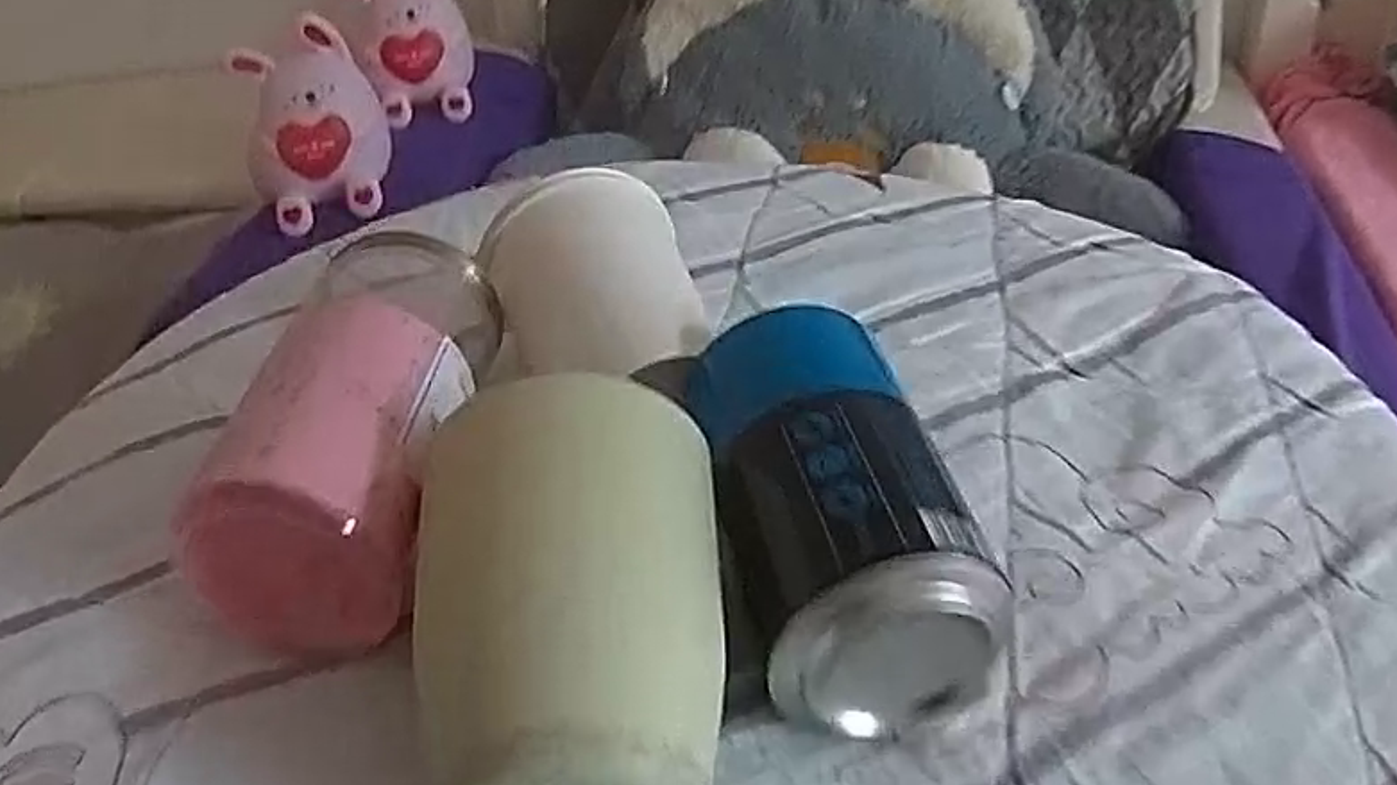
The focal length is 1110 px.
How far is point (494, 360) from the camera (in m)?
0.359
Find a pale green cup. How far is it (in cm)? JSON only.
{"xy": [569, 607], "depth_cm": 23.5}
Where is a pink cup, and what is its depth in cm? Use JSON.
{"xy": [324, 490], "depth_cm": 27.3}
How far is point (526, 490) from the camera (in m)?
0.254
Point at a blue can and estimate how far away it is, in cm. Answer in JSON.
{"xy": [852, 544], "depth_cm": 25.1}
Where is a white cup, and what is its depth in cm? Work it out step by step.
Location: (592, 267)
Endpoints: (487, 291), (684, 262)
Size in pixels = sqrt((684 - 487)**2 + (291 - 262)**2) = 199 px
Physical size ~ 6.6 cm
Distance = focal length * physical size / size in pixels = 1110 * 6.6 / 199 = 36.8 cm
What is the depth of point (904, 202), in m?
0.486
